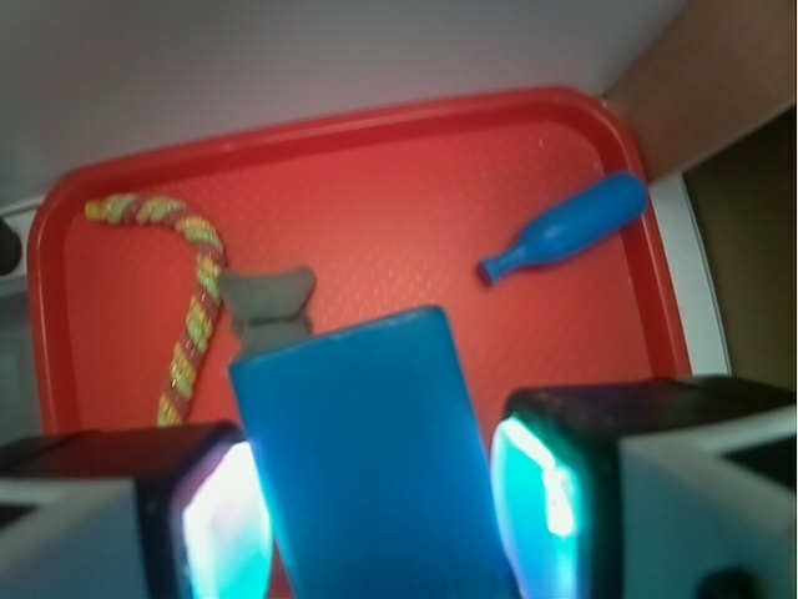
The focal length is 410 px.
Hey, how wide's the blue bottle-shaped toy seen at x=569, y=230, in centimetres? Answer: 3.3 centimetres
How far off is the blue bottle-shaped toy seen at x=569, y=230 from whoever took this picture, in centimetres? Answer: 25.0 centimetres
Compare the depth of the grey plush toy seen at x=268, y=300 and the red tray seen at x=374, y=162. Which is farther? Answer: the red tray
